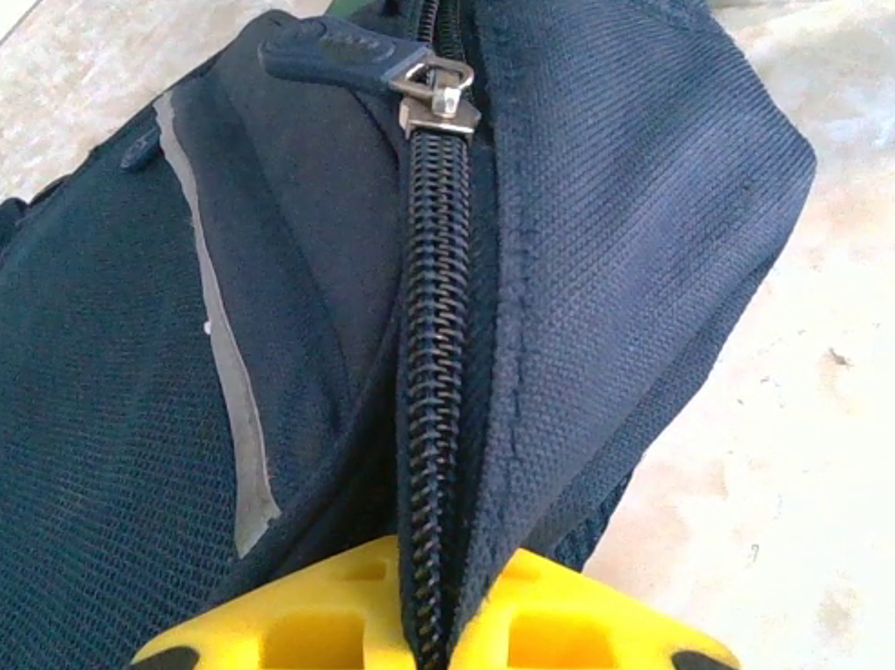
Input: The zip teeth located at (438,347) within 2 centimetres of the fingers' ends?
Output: no
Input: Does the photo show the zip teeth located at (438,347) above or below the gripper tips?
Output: above
